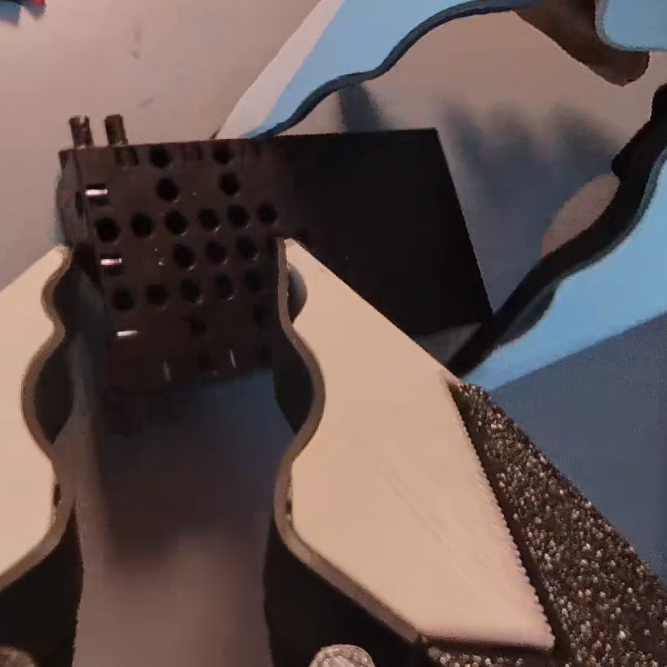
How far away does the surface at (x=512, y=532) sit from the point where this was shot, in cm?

8.0 cm

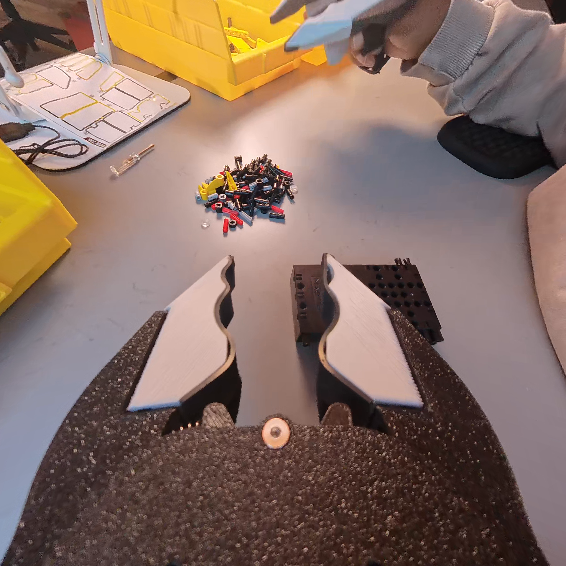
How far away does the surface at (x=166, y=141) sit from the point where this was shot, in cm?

29.5 cm

